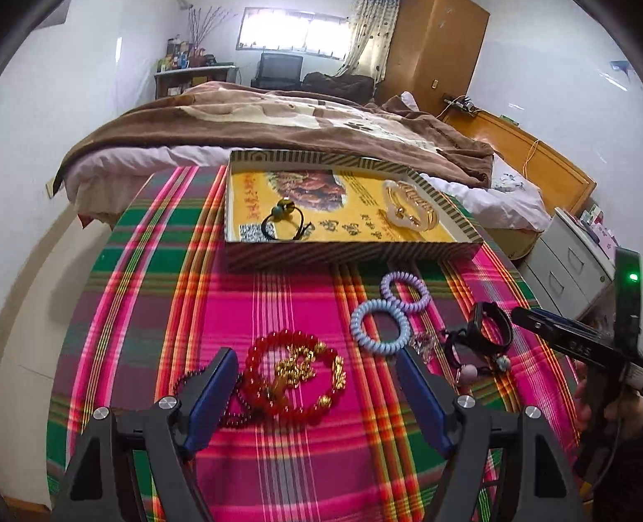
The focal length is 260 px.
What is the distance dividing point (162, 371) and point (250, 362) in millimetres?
66

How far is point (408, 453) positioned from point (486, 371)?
0.384ft

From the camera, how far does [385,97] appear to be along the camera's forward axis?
209.5 centimetres

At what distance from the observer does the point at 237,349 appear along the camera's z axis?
16.7cm

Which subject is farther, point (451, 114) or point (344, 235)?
point (451, 114)

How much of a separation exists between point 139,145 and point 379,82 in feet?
8.407

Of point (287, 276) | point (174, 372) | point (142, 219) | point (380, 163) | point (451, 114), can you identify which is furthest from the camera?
point (451, 114)

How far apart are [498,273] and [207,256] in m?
0.387

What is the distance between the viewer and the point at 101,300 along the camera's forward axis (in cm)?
16.1

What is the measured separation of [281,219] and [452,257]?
22.0 centimetres

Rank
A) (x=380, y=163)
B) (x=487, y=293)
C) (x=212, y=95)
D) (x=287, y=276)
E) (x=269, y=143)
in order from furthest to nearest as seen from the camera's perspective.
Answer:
(x=212, y=95) → (x=269, y=143) → (x=380, y=163) → (x=487, y=293) → (x=287, y=276)

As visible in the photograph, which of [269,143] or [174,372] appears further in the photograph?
[269,143]

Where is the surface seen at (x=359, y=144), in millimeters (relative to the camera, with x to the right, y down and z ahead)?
(130, -400, 801)

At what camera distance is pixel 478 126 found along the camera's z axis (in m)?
1.500

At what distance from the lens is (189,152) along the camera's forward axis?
507mm

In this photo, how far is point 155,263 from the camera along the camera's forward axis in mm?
207

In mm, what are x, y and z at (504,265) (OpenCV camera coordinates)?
(302, 2, 341)

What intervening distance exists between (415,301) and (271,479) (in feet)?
0.661

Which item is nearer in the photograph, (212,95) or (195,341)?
(195,341)

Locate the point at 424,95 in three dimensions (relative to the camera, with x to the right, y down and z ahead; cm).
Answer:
(85.9, -142.2, 169.0)

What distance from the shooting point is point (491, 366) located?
0.631 ft

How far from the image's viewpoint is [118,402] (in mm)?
110

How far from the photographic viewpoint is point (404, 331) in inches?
7.93
